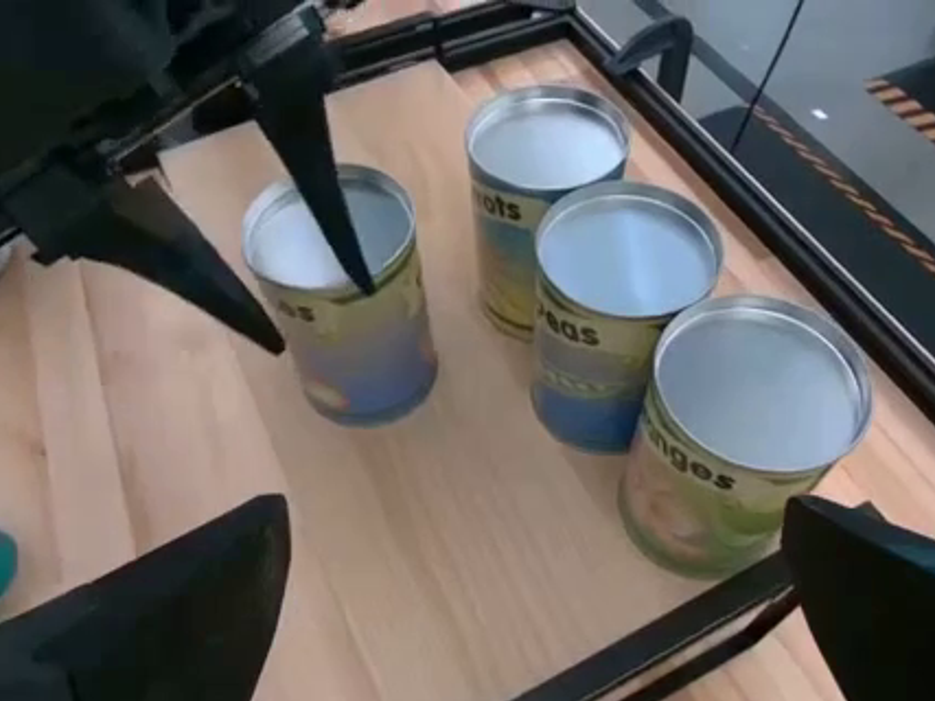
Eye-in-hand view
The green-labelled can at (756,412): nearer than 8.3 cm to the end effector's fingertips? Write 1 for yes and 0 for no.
0

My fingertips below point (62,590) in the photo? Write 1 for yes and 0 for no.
0

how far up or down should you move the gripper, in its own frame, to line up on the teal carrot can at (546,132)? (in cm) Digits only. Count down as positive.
-5.6

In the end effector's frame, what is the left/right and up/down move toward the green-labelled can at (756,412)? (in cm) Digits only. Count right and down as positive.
(7.5, 2.6)

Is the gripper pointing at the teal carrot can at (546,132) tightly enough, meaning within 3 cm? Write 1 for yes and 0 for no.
0

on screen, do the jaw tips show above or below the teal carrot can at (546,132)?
below

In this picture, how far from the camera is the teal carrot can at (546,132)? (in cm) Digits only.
30.0

